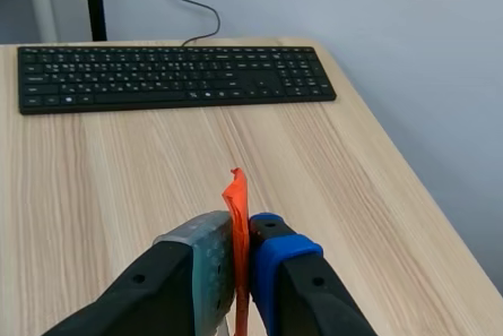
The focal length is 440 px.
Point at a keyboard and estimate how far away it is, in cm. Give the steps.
Pixel: (63, 79)
Edge pixels: (18, 80), (328, 80)
Size in pixels = 328 − 18 = 310 px
Real size ≈ 40.7 cm
Distance from the camera = focal length × real size / size in pixels = 440 × 40.7 / 310 = 57.8 cm
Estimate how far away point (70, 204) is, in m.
0.451
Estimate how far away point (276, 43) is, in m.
0.706
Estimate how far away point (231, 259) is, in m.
0.123
